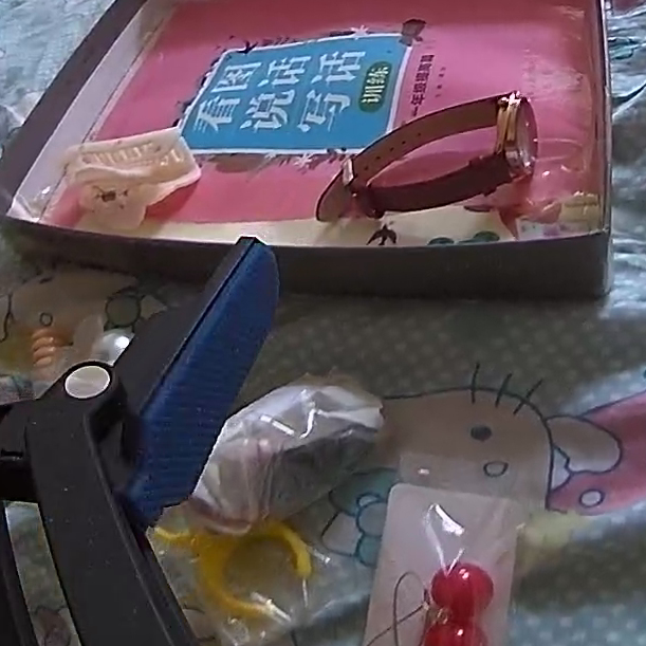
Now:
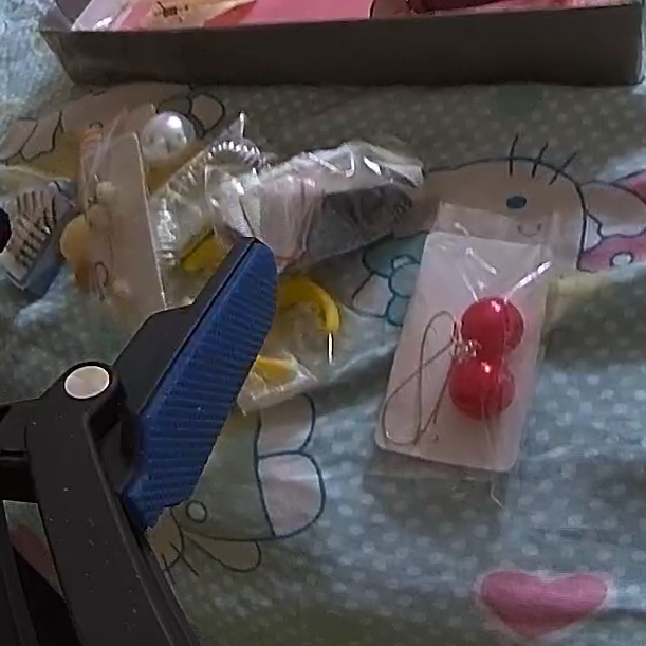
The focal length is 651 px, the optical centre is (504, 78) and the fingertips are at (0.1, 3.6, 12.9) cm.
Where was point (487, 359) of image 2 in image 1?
[459, 623]
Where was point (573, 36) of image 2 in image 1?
[533, 263]
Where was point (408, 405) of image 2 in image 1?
out of view
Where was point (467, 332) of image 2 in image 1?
[438, 598]
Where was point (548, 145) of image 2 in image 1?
[511, 375]
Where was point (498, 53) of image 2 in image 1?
[454, 275]
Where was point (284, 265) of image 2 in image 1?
[250, 528]
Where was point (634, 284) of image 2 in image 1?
[603, 539]
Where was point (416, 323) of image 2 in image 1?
[386, 579]
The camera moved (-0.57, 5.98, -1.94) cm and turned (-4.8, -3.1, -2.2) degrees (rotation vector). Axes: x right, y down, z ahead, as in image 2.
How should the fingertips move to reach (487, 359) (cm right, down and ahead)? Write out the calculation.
Same point in image 1: (459, 623)
Lens distortion: too large to triangulate
Depth: about 15.9 cm
Right of the camera: about -0.4 cm
Down from the camera: about 7.4 cm
From the fingertips = (right, down, depth) - fingertips = (-0.4, 7.4, 15.9) - (0.1, 3.6, 12.9) = (-0.5, 3.8, 3.0) cm
If I closed now, would that point be between the fingertips? no
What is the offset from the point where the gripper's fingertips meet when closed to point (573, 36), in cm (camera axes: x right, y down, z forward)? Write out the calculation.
Same point in image 1: (533, 263)
Lens distortion: small
With the camera's turn undone = (533, 263) rotated by (4.8, 3.1, 2.2) degrees = (562, 207)
Disparity in y = 207 - 36 = 171 px
Pixels from centre = 207 - 78 = 129 px
Depth = (focal length * move down - pixels from centre * move ahead) / disparity = (651 * 5.98 - 129 * (-1.94)) / 171 = (3892.98 - (-250.26)) / 171 = 4143.24 / 171 = 24.2 cm
Right of the camera = (x - centre x) * depth / focal length = (573 - 504) * 24.2 / 651 = 2.6 cm
Down from the camera = (y - centre y) * depth / focal length = (36 - 78) * 24.2 / 651 = -1.6 cm
From the fingertips = (right, down, depth) - fingertips = (2.6, -1.6, 24.2) - (0.1, 3.6, 12.9) = (2.5, -5.2, 11.3) cm
If I closed now, would that point be between the fingertips? no
